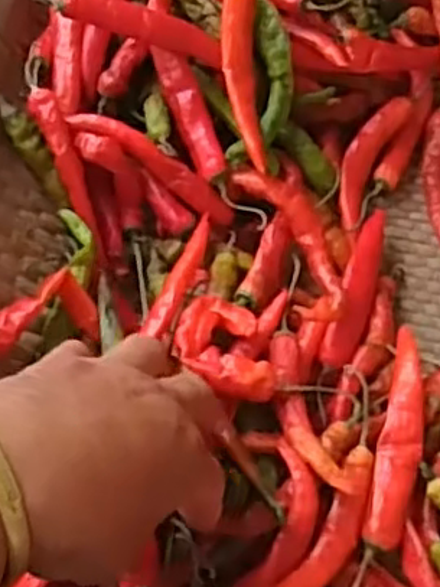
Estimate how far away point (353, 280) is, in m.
0.427
